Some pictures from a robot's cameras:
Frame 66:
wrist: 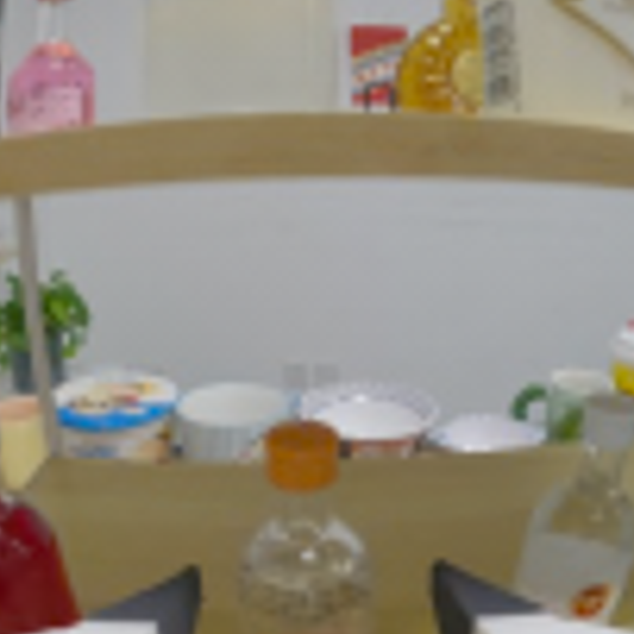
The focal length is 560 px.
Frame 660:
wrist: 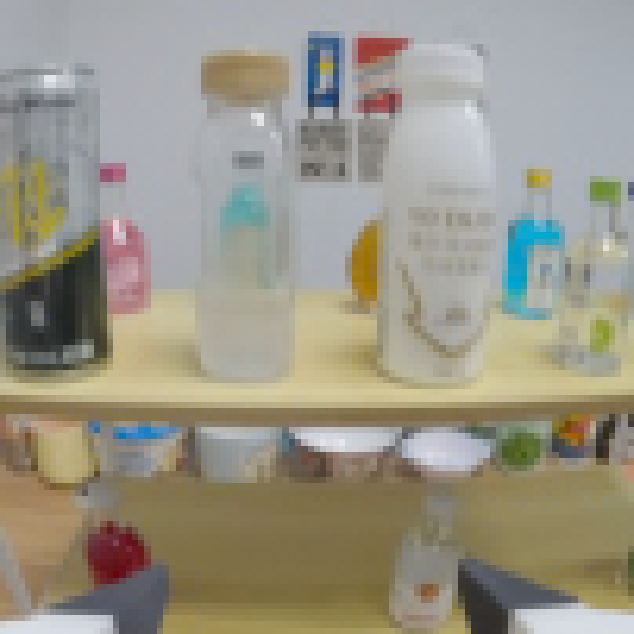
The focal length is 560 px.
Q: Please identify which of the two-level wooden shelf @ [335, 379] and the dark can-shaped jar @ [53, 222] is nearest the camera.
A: The dark can-shaped jar
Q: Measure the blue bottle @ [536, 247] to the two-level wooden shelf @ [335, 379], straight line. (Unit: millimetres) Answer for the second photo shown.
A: 174 millimeters
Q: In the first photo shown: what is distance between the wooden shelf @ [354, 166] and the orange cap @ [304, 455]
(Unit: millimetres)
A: 68 millimeters
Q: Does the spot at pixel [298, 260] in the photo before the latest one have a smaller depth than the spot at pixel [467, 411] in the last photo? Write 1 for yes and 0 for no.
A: 0
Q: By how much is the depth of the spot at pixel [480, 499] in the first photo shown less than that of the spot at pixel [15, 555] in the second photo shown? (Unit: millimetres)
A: 265 millimeters
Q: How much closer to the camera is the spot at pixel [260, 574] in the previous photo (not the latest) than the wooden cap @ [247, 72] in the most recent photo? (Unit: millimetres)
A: 87 millimeters
